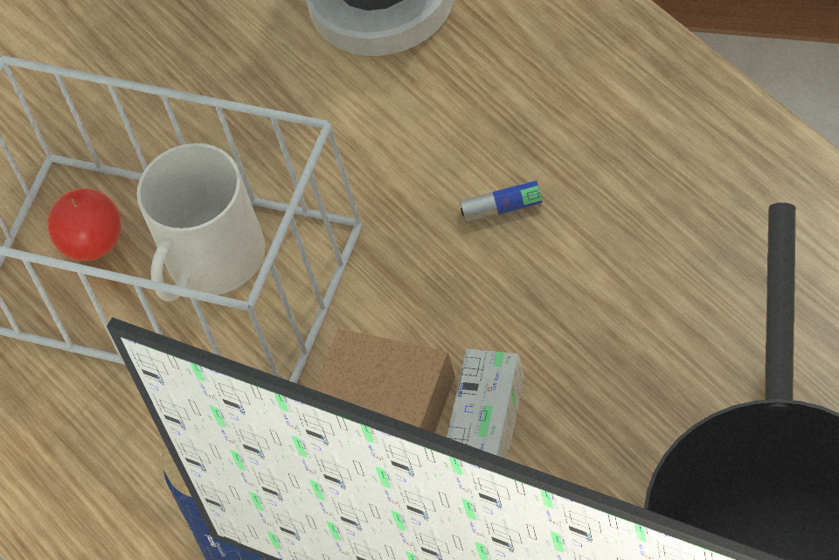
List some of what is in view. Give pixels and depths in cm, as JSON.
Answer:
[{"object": "battery", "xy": [501, 201], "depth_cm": 222.8}]

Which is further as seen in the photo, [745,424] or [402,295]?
[402,295]

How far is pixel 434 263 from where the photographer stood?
2227mm

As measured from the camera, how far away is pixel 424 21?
233.6 cm

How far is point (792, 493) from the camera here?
6.731ft

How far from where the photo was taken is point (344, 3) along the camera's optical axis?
7.721 ft

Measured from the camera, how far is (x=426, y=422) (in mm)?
2108

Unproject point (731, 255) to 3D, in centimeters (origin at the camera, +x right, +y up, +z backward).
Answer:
(27.0, 2.1, -218.5)

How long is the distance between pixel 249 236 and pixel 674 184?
14.83 inches

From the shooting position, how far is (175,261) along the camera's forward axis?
2.210 m

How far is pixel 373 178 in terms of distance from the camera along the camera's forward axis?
7.502 ft

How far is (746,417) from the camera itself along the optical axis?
1989 mm

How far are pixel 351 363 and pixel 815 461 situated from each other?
1.298 ft

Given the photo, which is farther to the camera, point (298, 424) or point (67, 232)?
point (67, 232)

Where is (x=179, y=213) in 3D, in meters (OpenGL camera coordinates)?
(-0.215, 0.060, -2.273)

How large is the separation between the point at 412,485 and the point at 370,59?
0.746 metres

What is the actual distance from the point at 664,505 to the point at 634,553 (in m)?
0.383

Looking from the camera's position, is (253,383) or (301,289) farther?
(301,289)
